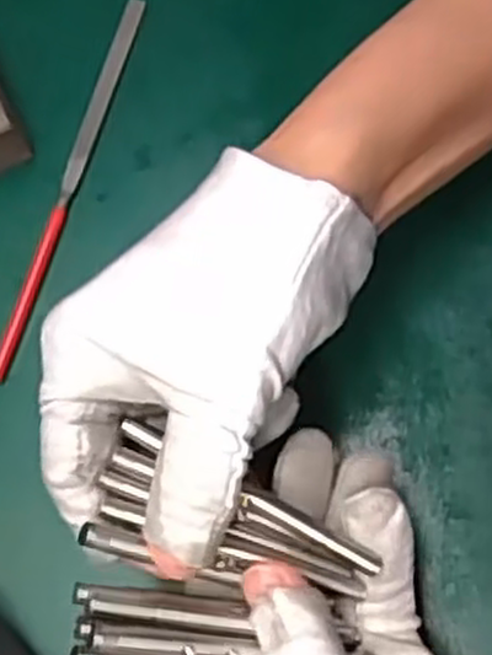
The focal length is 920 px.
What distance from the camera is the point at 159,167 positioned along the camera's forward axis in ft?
1.14

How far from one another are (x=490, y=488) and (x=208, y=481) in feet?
0.38

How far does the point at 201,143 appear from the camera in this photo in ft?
1.15

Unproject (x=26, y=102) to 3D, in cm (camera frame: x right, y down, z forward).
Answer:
(-8.4, -8.7, 36.0)

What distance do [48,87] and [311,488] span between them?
194mm

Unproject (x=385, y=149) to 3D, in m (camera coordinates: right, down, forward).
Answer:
(0.038, -0.049, 0.248)

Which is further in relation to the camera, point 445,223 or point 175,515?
point 445,223

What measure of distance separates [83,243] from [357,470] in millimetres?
142

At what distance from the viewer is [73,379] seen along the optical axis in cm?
23.8

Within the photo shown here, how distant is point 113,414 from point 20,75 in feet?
0.58

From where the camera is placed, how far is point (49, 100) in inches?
14.18

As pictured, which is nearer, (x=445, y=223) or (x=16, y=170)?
(x=445, y=223)

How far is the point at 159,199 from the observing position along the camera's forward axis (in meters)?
0.35

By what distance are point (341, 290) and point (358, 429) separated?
0.256ft

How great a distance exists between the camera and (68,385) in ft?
0.78

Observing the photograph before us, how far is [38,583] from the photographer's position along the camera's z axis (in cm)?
31.2

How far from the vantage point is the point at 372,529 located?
24.8cm

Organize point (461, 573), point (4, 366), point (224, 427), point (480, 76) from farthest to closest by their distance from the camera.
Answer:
1. point (4, 366)
2. point (461, 573)
3. point (480, 76)
4. point (224, 427)

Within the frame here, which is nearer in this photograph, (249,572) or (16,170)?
(249,572)

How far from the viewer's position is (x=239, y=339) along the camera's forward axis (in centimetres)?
22.6

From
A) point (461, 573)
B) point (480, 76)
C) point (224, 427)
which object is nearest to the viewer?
point (224, 427)

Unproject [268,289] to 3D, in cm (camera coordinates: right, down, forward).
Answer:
(0.6, -0.9, 22.7)
